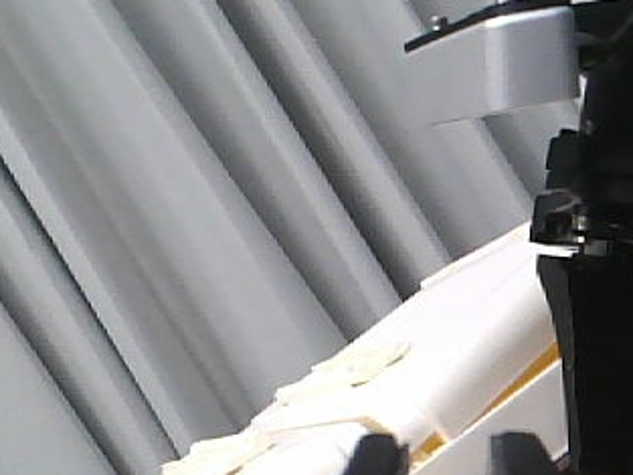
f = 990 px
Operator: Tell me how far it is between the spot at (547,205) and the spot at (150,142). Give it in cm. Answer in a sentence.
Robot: That's roughly 65.5 centimetres.
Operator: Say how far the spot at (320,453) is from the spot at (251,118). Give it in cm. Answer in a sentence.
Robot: That's roughly 65.9 centimetres.
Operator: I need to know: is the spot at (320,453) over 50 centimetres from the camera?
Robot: No
